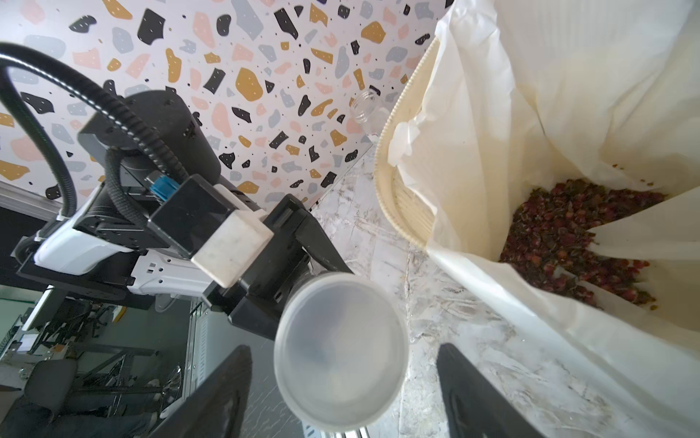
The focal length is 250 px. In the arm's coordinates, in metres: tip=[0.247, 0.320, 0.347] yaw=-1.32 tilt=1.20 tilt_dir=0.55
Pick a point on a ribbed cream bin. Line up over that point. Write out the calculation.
Ribbed cream bin: at (407, 212)
Where the gripper would land: (351, 358)
Gap right in the picture ≈ 0.020 m
Gap up in the picture ≈ 0.082 m
Picture right, in the arm's axes = (cos(yaw), sin(yaw)) = (cos(-1.32), sin(-1.32)) = (0.248, -0.969)
Picture up, in the arm's axes = (-sin(yaw), cos(yaw)) = (0.969, 0.248)
Move = gap right × picture right + gap up × picture up = 0.020 × (0.248, -0.969) + 0.082 × (0.969, 0.248) = (0.084, 0.001) m
Target = tip + move = (0.247, 0.320) + (0.084, 0.001) = (0.331, 0.321) m
Distance to move = √(0.084² + 0.001²) = 0.084 m
Already lined up (within 0.02 m)? 0.084 ≥ 0.02, so no
